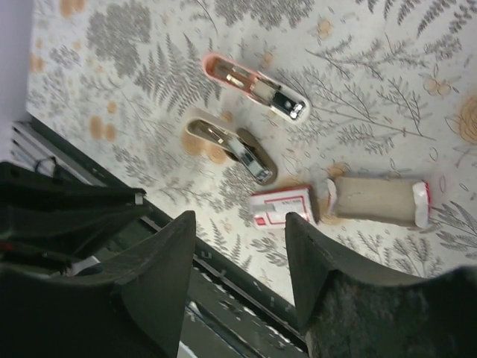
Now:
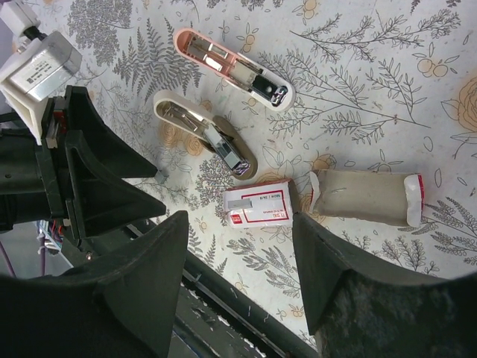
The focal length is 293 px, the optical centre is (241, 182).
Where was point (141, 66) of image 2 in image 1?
[162, 78]
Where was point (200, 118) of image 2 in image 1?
[225, 132]
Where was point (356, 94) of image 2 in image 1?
[368, 109]
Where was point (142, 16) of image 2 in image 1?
[162, 31]
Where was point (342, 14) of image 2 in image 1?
[354, 36]
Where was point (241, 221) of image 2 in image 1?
[264, 223]
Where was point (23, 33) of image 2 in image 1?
moved
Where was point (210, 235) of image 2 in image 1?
[235, 235]
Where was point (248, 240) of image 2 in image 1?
[271, 239]
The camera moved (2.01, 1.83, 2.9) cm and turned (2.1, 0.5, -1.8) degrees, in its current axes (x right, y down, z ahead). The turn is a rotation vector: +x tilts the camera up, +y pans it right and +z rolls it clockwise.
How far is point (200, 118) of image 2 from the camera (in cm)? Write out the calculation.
Match in image 1: (225, 132)
Lens distortion: small
With the camera's turn undone = (225, 132) rotated by (-2.1, -0.5, 1.8) degrees = (224, 142)
Disparity in x = 224 - 200 = 24 px
Pixels from centre = 224 - 241 = -17 px
Depth = (focal length * move right - pixels from centre * move ahead) / disparity = (293 * 2.01 - (-17) * 2.9) / 24 = (588.93 - (-49.3)) / 24 = 638.23 / 24 = 26.6 cm
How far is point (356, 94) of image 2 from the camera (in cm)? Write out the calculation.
Match in image 1: (368, 109)
Lens distortion: small
With the camera's turn undone = (368, 109) rotated by (-2.1, -0.5, 1.8) degrees = (366, 124)
Disparity in y = 124 - 94 = 30 px
Pixels from centre = 124 - 182 = -58 px
Depth = (focal length * move down - pixels from centre * move ahead) / disparity = (293 * 1.83 - (-58) * 2.9) / 30 = (536.19 - (-168.2)) / 30 = 704.39 / 30 = 23.5 cm
